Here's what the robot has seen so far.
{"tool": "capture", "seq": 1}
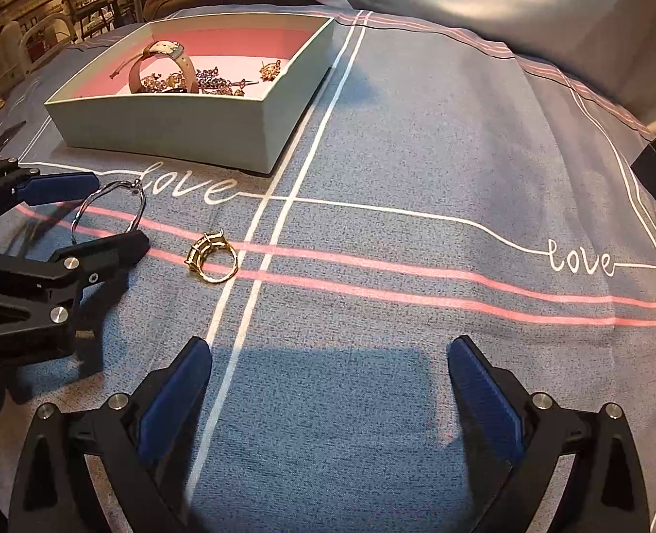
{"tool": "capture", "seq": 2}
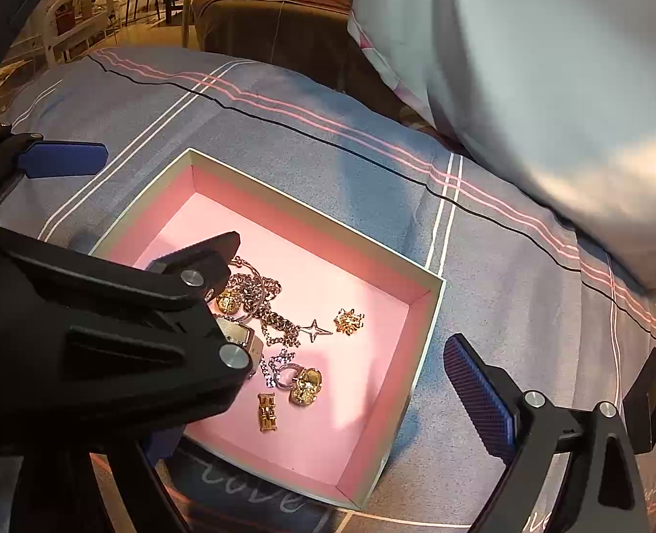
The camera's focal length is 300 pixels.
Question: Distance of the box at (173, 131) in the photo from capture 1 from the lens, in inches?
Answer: 5.5 inches

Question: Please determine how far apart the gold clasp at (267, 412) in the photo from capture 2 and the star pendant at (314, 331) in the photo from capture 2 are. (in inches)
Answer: 2.5 inches

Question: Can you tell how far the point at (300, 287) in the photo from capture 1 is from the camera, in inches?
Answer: 5.1 inches

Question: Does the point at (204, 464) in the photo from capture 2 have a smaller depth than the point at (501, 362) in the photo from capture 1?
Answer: no

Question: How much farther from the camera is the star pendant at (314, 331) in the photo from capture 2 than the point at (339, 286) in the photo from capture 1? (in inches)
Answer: 2.8 inches

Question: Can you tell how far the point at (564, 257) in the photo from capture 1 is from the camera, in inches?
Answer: 5.6 inches

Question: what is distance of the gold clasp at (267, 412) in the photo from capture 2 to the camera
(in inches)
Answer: 6.6 inches

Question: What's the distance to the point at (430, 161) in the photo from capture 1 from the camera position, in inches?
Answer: 6.7 inches

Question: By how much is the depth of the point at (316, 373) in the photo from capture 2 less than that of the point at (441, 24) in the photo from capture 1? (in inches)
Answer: 5.1 inches

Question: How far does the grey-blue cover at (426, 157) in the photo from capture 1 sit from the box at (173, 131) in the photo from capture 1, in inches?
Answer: 6.0 inches

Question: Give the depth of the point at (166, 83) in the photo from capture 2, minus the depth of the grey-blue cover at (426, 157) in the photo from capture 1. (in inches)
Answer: 4.4 inches

